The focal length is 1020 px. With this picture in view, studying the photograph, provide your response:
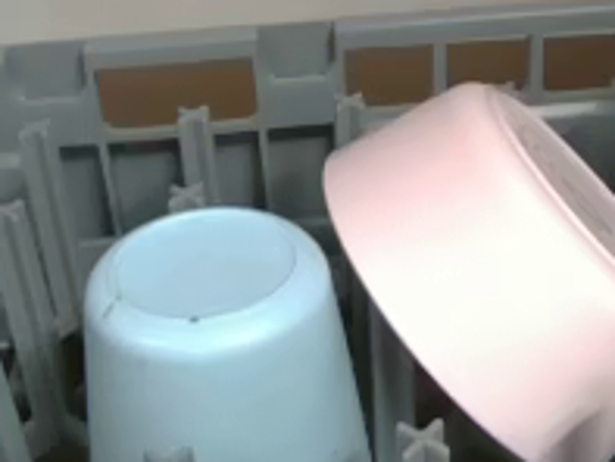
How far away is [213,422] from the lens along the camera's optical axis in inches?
9.36

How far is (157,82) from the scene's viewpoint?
41.7cm

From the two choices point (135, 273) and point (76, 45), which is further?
point (76, 45)

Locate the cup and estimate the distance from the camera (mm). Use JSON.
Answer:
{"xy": [232, 413], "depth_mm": 238}

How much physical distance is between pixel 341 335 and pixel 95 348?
6.1 cm

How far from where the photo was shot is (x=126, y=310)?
240 mm

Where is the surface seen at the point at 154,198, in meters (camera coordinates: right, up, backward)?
(-0.064, 0.014, -0.435)

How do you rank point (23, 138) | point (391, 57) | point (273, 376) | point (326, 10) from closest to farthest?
point (273, 376) < point (23, 138) < point (391, 57) < point (326, 10)

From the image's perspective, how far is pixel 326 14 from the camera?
0.625 meters

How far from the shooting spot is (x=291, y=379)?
0.792 feet

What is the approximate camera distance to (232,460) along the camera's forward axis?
0.243m

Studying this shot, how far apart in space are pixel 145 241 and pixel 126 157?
0.550 feet

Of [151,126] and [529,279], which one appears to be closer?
[529,279]

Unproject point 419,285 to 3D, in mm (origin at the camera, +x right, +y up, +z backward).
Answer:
(28, -13, -250)

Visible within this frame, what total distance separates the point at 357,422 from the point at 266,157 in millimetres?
172

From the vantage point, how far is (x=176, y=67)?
1.375 ft

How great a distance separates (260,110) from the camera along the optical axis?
412 mm

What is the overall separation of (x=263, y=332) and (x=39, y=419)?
144 mm
